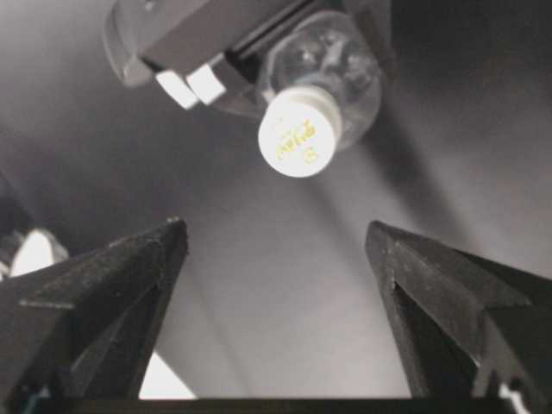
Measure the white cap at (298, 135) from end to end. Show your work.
True size ≈ 4.0 cm
Endpoints: (283, 174), (318, 87)
Apparent size = √((318 − 283)² + (174 − 87)²) = 94 px
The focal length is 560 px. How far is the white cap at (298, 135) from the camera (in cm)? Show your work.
Depth = focal length × true size / apparent size = 560 × 4.0 / 94 = 23.8 cm
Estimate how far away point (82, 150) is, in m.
0.469
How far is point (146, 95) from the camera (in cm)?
43.7
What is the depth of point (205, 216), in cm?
47.3
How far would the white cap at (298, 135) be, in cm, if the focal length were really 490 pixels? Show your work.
Depth = focal length × true size / apparent size = 490 × 4.0 / 94 = 20.9 cm
